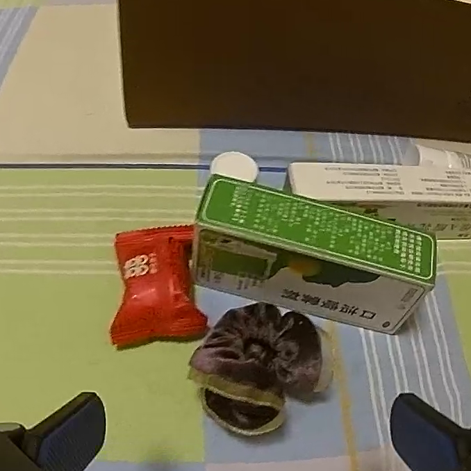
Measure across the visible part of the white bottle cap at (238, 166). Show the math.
Actual span ≈ 2.4 cm
Edges: (212, 161), (258, 170)
Span in the image = √((258 - 212)² + (170 - 161)²) = 47 px
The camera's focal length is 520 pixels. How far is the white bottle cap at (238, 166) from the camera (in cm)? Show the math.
Distance = focal length × actual span / span in the image = 520 × 2.4 / 47 = 26.6 cm
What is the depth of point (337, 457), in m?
0.242
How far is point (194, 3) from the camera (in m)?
0.238
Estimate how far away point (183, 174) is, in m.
0.310
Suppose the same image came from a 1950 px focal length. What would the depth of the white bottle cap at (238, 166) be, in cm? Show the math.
Distance = focal length × actual span / span in the image = 1950 × 2.4 / 47 = 99.6 cm
